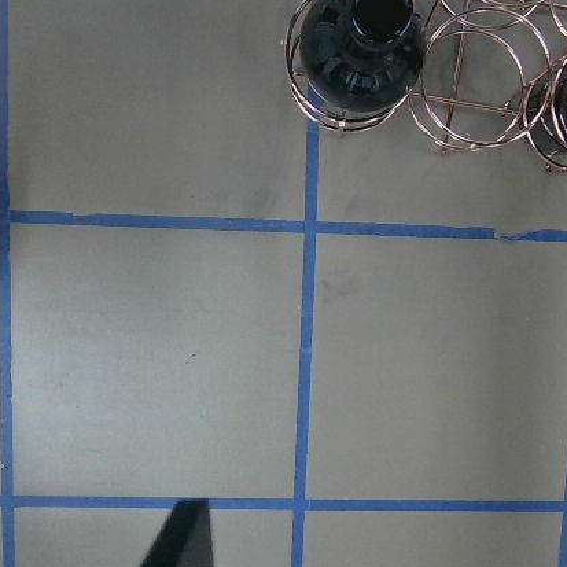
Query: Distance between end-effector fingertips and the bottle at [360, 13] in centimeters?
Result: About 19.3 cm.
